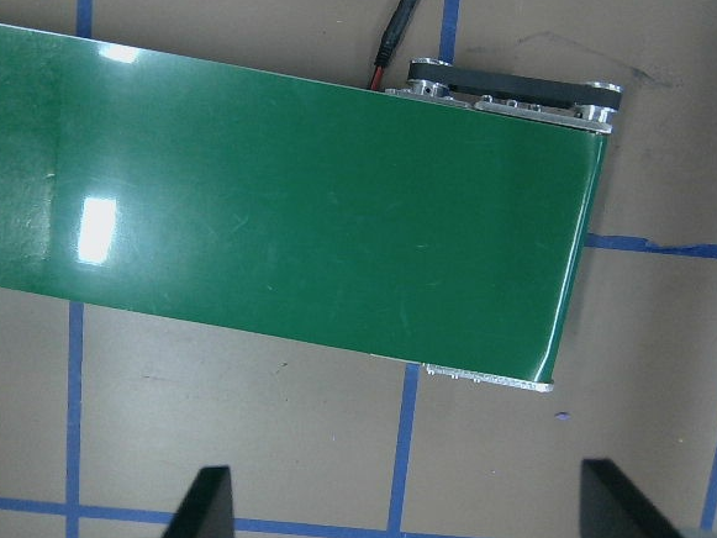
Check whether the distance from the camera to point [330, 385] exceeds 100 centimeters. no
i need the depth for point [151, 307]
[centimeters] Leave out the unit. 33.9
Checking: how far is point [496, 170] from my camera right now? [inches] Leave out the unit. 12.7
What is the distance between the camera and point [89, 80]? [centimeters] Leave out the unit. 32.0
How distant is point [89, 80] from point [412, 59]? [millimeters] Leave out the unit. 187
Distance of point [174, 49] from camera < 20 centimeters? no
